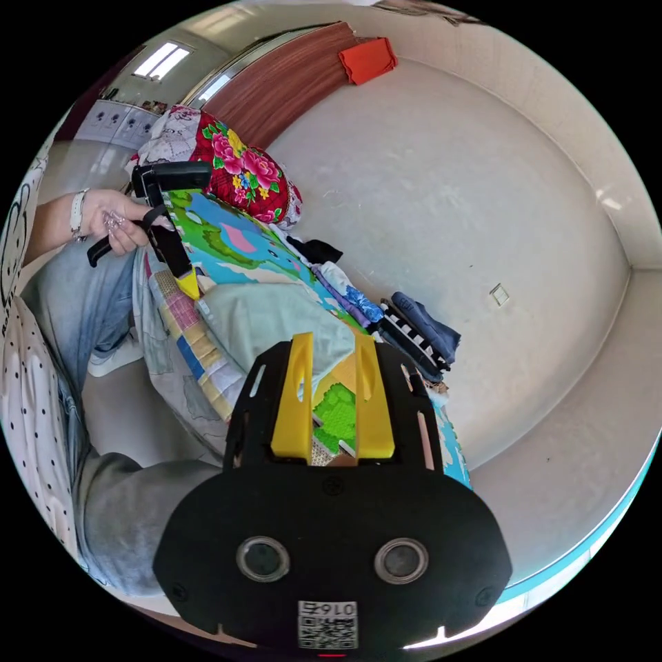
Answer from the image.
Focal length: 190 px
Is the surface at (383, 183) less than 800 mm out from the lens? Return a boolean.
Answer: False
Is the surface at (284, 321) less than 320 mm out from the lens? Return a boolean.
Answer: False
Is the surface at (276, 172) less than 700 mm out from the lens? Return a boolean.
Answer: False
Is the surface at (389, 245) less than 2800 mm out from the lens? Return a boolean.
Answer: True
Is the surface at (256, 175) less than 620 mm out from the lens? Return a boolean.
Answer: False
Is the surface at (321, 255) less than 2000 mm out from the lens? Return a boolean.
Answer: True
